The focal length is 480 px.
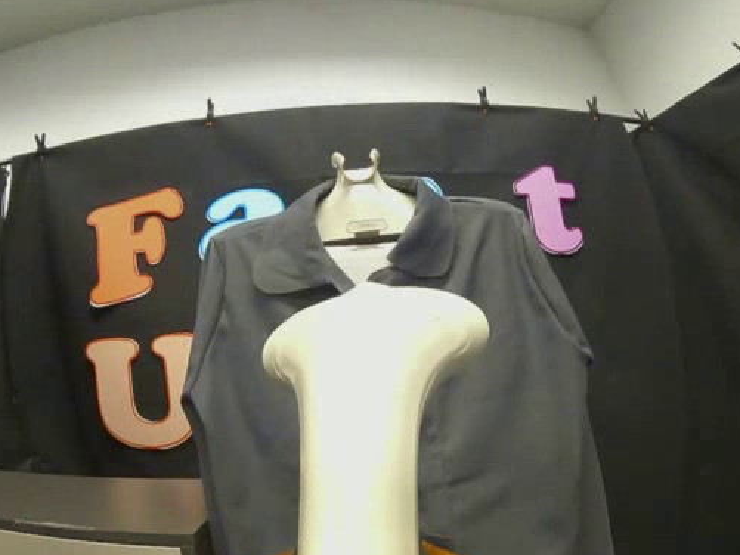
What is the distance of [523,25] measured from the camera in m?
1.928

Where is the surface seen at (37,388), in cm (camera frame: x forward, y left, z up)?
(107.0, 91.6, -31.1)

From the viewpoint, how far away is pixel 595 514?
469 mm

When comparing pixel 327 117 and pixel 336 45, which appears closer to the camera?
pixel 327 117

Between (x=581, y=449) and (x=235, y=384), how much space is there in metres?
0.387

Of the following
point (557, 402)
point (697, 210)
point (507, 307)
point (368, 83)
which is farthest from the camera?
point (368, 83)

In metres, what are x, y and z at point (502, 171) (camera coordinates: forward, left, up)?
(1.333, -0.378, 0.358)

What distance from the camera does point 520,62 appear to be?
179.1 cm

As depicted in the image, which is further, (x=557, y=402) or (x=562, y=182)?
(x=562, y=182)

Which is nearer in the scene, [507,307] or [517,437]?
[517,437]

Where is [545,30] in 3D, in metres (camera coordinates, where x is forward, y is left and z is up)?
(1.944, -0.834, 1.413)

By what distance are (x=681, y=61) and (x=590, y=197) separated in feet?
3.435

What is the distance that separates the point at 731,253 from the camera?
1.092m

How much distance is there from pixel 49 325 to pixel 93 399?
281 millimetres

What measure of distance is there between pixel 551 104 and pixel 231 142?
113.7 centimetres

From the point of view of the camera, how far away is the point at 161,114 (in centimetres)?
144.4

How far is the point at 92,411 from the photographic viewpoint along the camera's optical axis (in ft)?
3.512

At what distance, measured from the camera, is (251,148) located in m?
1.294

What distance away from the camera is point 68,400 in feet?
3.545

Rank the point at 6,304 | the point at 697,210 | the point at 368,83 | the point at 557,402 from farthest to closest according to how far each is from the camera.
the point at 368,83 → the point at 697,210 → the point at 6,304 → the point at 557,402

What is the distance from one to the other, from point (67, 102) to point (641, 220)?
2018mm

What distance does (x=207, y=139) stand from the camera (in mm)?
1309

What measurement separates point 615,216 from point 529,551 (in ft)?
3.877
